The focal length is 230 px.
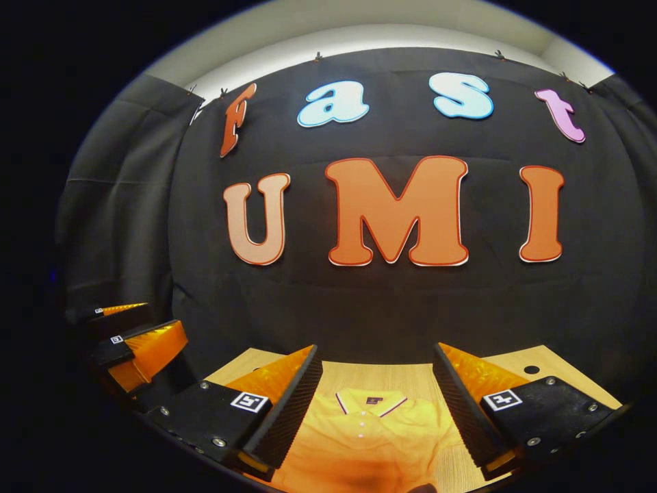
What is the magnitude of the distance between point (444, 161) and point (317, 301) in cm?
54.7

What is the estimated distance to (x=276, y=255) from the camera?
25.10 inches

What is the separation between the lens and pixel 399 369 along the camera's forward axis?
0.538 meters

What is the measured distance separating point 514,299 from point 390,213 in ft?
1.481

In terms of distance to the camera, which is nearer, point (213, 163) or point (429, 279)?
point (429, 279)

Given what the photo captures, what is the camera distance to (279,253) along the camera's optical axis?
0.631 meters

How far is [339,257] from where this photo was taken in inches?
22.33

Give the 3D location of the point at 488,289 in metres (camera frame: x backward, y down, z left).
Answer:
(-0.455, 0.131, -0.414)

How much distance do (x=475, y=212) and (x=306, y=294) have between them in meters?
0.521

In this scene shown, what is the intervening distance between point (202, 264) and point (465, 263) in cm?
82.0

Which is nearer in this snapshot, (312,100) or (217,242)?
(312,100)

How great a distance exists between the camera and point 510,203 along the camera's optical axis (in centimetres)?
40.2

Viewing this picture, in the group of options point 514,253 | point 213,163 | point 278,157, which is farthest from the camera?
point 213,163

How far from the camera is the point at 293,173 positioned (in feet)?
1.926

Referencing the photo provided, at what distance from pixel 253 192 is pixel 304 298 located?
0.396 metres

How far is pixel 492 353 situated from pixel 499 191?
56.9cm

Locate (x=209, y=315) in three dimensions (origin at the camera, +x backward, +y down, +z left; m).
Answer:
(-0.683, 0.274, 0.450)

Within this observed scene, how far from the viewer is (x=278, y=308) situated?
2.198 ft

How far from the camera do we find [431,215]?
1.559ft

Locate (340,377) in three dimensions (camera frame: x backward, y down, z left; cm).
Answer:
(-53.1, 42.6, -1.4)

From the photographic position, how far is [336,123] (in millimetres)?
533

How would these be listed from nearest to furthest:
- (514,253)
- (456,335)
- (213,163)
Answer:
(514,253)
(456,335)
(213,163)

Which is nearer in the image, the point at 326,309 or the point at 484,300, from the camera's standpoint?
the point at 484,300
